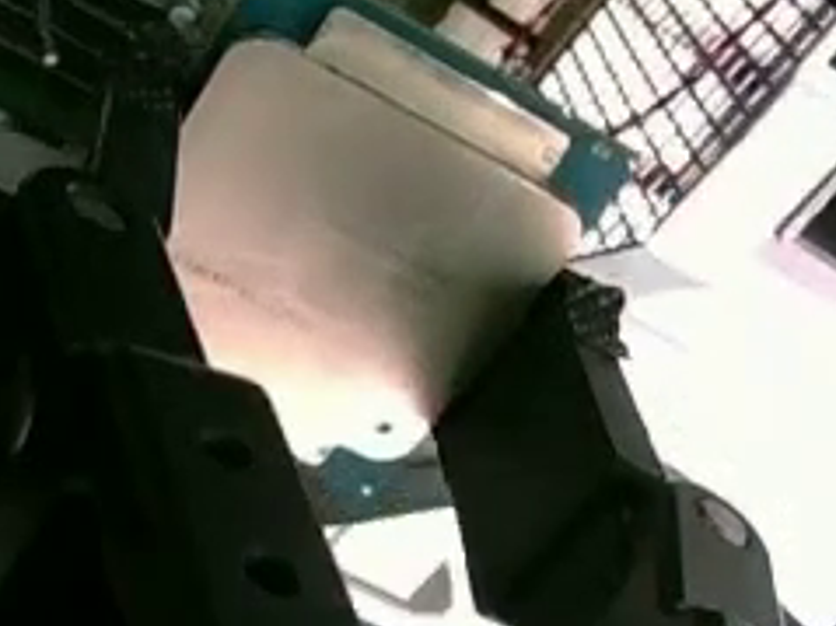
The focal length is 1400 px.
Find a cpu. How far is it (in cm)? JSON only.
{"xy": [344, 208], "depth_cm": 14.5}
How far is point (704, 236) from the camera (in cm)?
22.7
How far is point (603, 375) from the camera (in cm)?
13.6
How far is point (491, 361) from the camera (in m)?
0.150
